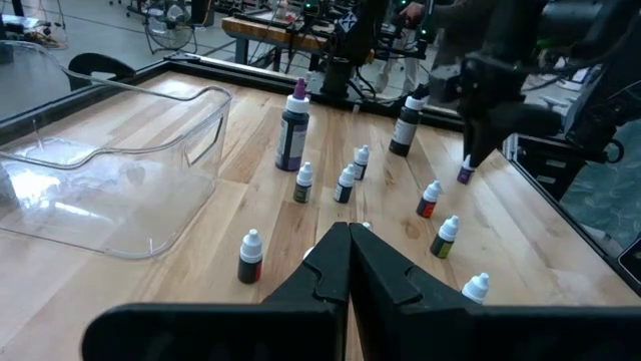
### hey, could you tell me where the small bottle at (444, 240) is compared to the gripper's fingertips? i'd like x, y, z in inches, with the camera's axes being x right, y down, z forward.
(4.5, 1.5, 8.7)

